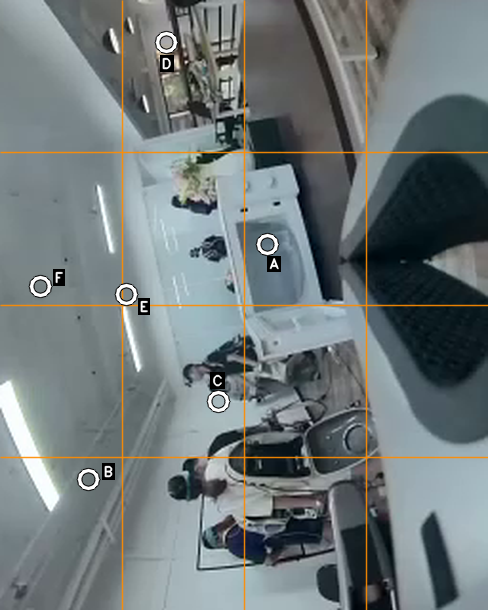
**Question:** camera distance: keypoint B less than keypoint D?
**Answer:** Yes

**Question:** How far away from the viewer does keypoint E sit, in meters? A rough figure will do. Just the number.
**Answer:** 5.5

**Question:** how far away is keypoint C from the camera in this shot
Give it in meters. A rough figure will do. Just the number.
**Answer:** 5.8

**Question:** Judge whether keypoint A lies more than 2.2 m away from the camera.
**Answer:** No

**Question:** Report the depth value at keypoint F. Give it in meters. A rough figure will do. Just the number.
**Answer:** 3.7

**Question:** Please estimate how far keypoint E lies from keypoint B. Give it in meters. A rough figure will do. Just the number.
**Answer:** 3.4

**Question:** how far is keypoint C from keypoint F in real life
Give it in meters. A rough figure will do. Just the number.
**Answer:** 4.0

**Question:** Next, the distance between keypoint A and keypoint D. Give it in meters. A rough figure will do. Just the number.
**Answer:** 6.5

